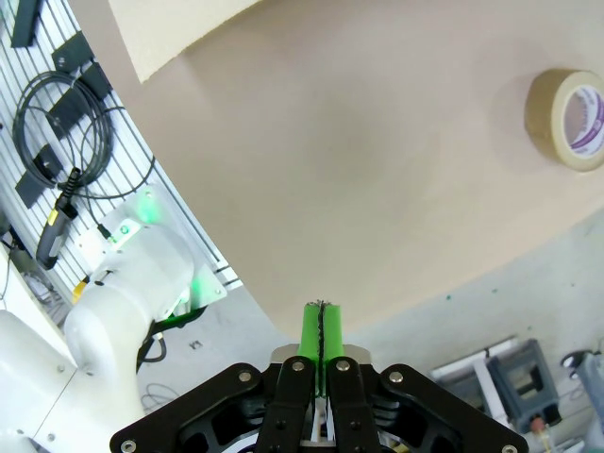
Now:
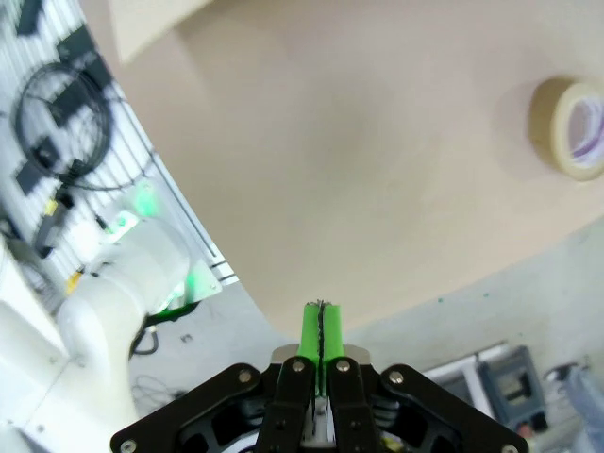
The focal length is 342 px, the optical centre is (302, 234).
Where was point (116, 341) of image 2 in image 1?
[123, 348]
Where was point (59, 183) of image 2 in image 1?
[61, 193]
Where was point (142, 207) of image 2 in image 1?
[145, 214]
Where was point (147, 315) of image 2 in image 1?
[153, 322]
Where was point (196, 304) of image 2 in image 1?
[203, 309]
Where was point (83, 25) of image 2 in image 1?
[77, 33]
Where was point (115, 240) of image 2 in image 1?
[118, 248]
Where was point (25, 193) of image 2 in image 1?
[27, 204]
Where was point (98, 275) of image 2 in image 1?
[102, 283]
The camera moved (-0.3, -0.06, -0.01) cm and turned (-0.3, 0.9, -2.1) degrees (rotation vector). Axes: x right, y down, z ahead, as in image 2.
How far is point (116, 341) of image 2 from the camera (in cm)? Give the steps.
Match in image 1: (123, 348)
Lens distortion: too large to triangulate
Estimated depth ~ 36.0 cm
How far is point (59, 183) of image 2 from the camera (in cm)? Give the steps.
Match in image 1: (61, 193)
Lens distortion: too large to triangulate
Estimated depth ~ 52.0 cm
